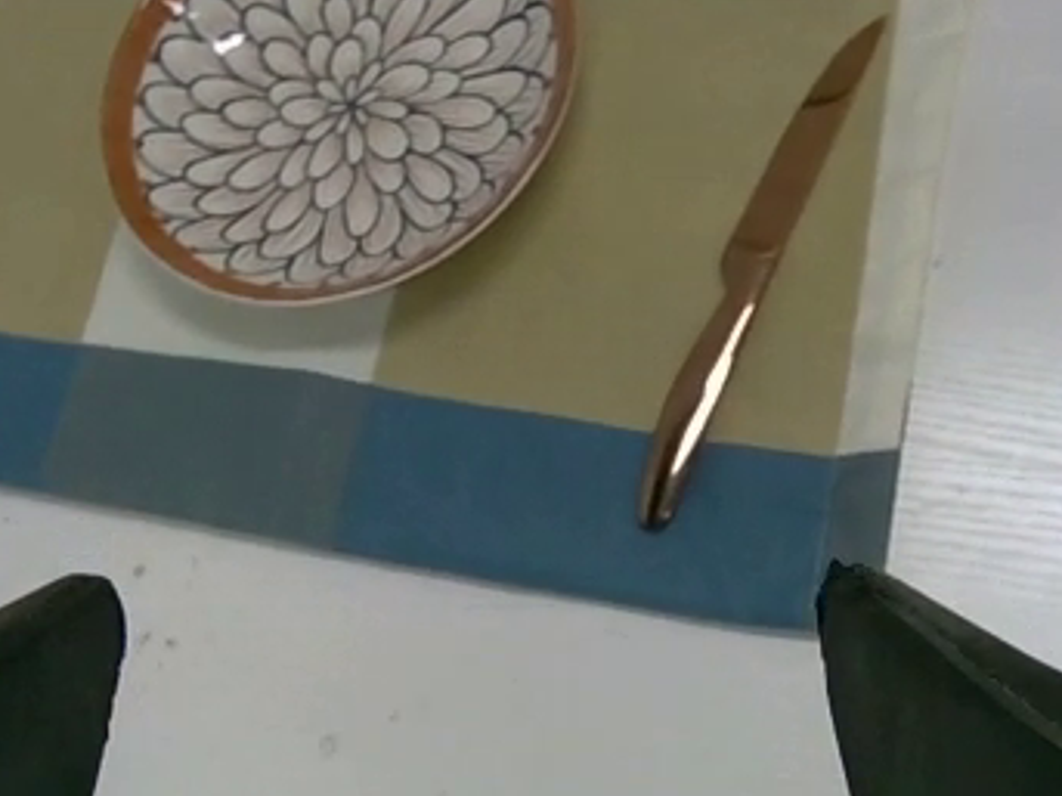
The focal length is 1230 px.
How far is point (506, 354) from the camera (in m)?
0.47
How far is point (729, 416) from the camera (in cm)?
43.5
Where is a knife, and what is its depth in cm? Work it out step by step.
Location: (747, 261)
Endpoints: (641, 514), (848, 37)
Size in the image = sqrt((848 - 641)^2 + (514 - 37)^2) = 520 px
Physical size ≈ 20.0 cm
Distance = focal length * physical size / size in the image = 1230 * 20.0 / 520 = 47.3 cm
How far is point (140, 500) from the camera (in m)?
0.49
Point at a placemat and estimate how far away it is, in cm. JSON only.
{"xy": [447, 422], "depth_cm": 46.3}
